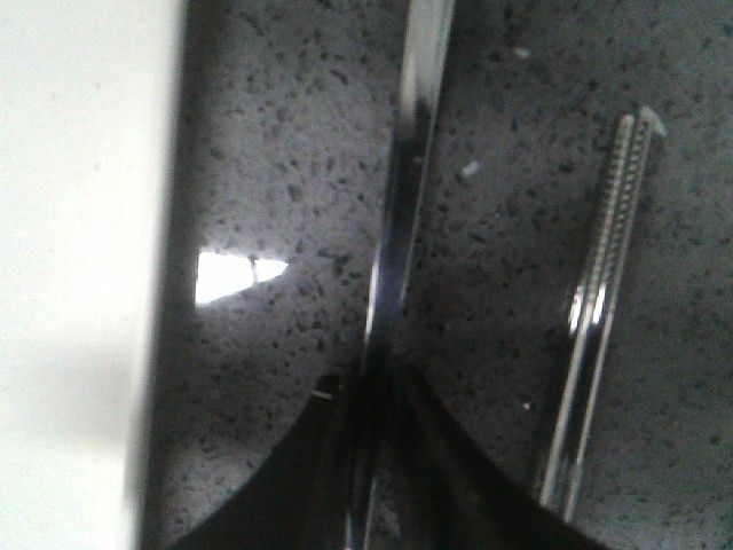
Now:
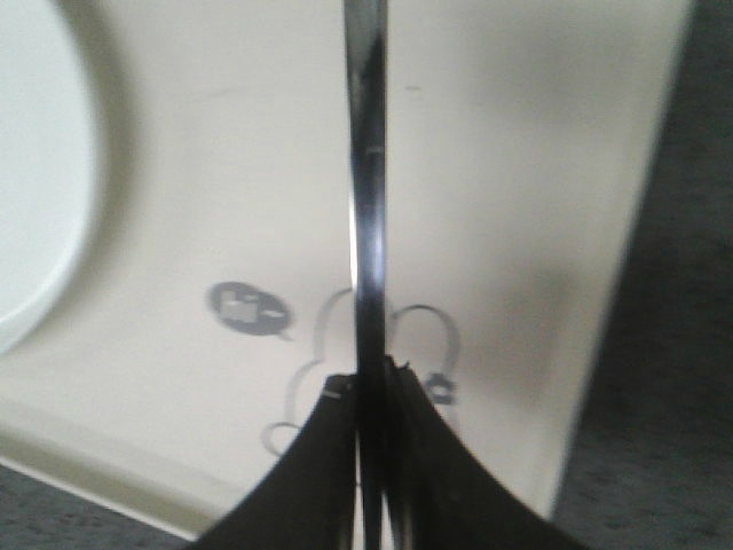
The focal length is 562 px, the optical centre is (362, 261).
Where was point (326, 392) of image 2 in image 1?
on the gripper
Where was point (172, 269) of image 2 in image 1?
out of view
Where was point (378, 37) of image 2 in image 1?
moved
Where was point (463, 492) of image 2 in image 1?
on the gripper
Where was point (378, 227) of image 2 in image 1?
moved
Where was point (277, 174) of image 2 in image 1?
out of view
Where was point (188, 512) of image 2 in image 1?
out of view
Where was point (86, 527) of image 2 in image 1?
out of view
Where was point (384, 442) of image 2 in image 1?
on the gripper
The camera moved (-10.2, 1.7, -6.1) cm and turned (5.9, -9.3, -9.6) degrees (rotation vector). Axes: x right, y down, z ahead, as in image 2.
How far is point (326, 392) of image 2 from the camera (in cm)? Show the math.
Match in image 1: it moves with the camera, so can't triangulate
Depth ≈ 10.3 cm
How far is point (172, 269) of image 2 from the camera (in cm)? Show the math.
Match in image 1: out of view, so can't triangulate
Depth ≈ 20.8 cm
